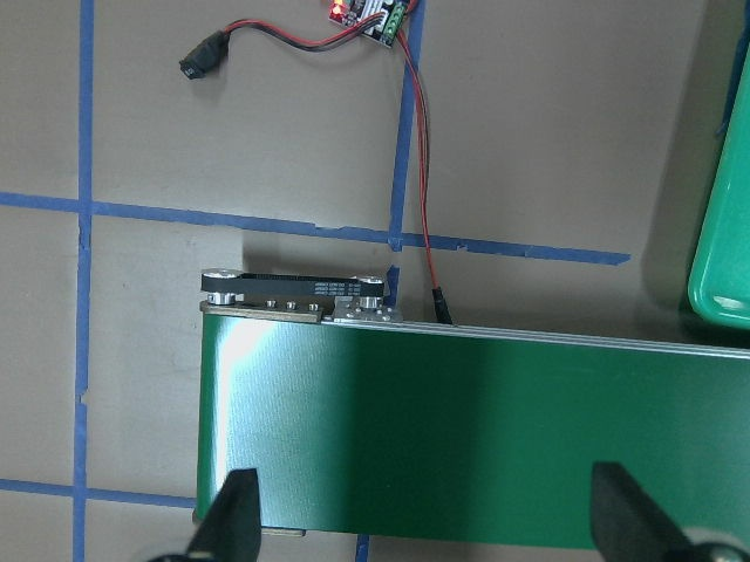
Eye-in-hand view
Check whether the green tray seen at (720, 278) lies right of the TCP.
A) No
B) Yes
B) Yes
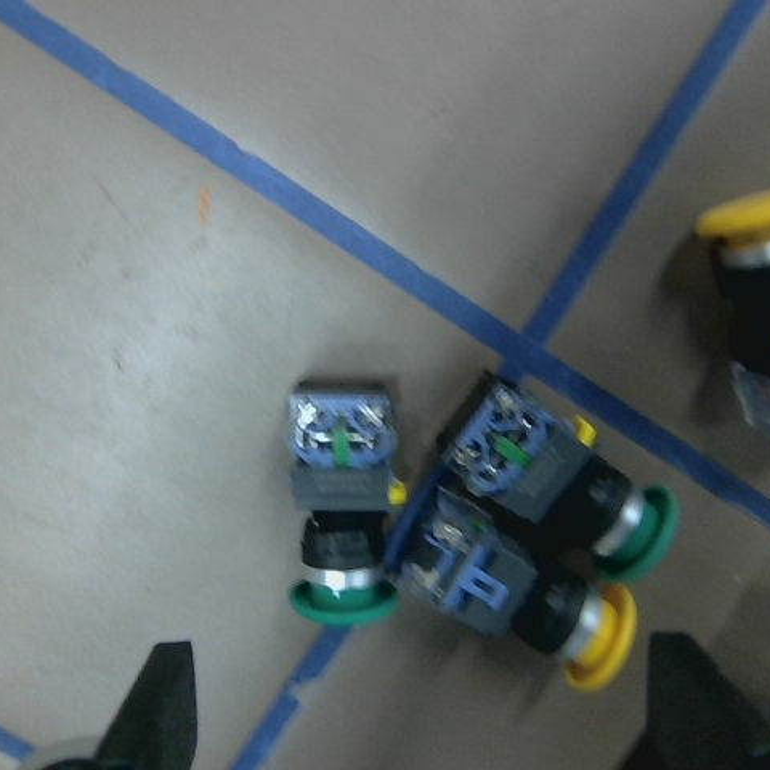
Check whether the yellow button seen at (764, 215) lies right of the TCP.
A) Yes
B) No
A) Yes
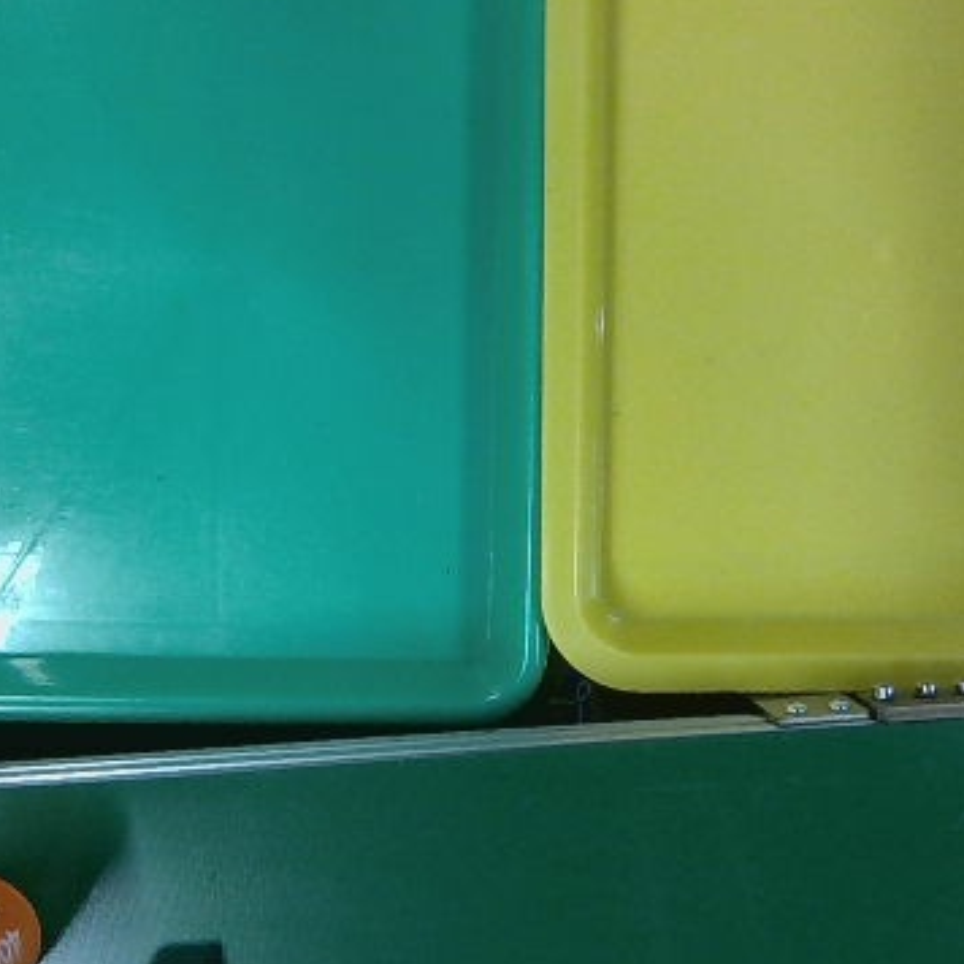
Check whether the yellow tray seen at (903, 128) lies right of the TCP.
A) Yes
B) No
A) Yes
